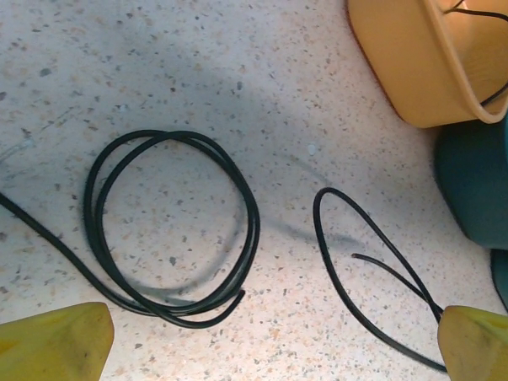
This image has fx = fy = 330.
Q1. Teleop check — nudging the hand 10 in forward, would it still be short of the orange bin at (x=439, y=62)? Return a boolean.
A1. False

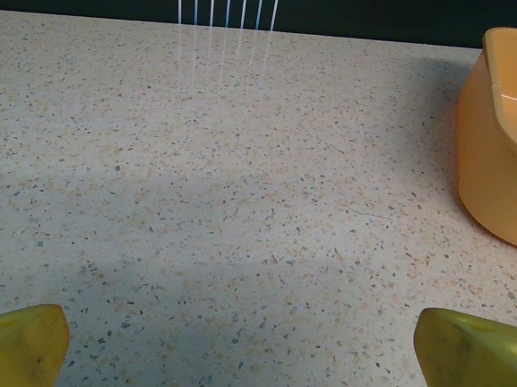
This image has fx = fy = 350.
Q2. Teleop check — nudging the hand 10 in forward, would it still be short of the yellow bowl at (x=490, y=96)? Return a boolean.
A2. False

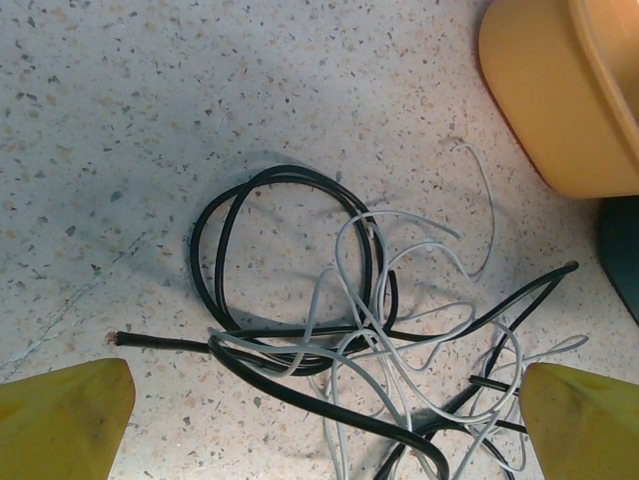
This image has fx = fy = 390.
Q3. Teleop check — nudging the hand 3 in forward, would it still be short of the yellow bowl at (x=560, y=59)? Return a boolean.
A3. True

